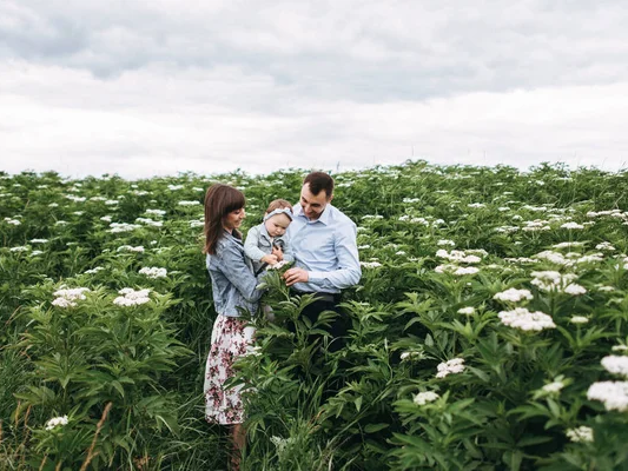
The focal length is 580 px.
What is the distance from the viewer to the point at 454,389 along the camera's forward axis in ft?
13.1

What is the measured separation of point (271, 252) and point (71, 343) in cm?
189

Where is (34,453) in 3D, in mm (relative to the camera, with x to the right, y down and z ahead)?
(-2040, 1596, 4256)

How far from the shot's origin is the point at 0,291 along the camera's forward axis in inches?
292

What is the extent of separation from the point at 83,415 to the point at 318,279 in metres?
2.22

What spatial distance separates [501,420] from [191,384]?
3663 millimetres

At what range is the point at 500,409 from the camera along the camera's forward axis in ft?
10.8

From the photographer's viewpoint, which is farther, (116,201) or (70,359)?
(116,201)

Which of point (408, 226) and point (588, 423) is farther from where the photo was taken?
point (408, 226)

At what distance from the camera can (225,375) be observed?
5259 mm

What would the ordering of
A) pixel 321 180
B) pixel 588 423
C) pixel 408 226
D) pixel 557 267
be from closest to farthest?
pixel 588 423 < pixel 557 267 < pixel 321 180 < pixel 408 226

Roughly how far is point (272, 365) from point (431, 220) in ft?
15.1

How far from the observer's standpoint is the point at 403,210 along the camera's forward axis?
10.0 meters

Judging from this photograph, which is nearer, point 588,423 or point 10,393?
point 588,423

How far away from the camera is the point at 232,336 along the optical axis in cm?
530

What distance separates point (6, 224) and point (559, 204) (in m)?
9.68

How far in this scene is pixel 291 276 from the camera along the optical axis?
16.6ft

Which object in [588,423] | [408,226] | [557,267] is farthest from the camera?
[408,226]

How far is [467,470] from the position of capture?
3.34 meters

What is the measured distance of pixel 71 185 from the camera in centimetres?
1447

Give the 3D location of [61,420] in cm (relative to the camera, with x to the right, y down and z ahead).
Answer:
(-171, 126, 396)

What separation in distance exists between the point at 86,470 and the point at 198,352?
88.0 inches

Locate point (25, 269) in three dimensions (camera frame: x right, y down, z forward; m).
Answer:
(-3.94, 0.46, 7.96)
